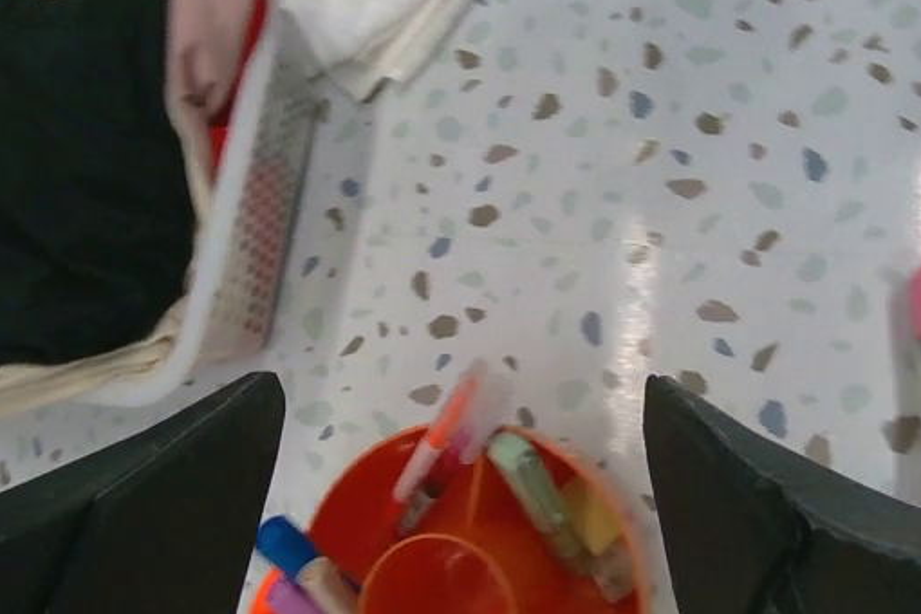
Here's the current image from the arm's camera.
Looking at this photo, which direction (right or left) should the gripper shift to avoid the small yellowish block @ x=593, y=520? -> left
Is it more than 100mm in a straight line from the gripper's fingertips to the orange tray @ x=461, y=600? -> yes
